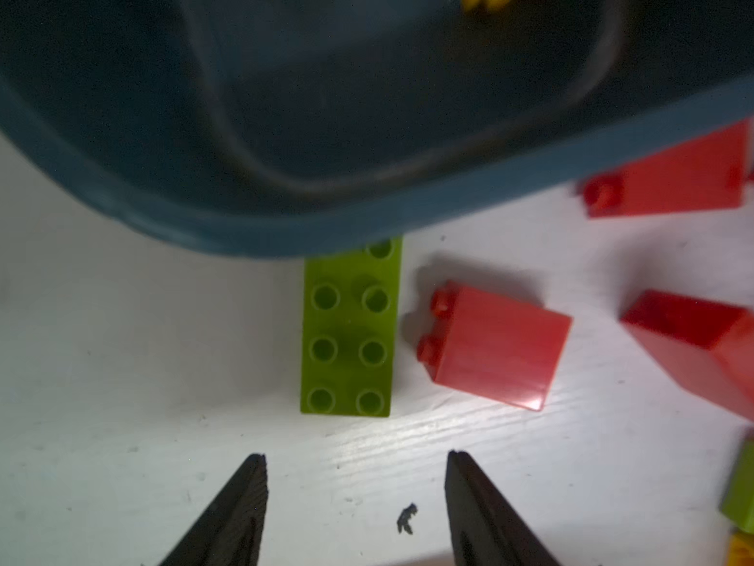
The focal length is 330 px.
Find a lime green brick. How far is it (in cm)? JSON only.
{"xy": [351, 281], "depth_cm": 10.6}
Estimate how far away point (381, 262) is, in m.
0.105
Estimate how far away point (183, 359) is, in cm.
11.7
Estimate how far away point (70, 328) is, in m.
0.115
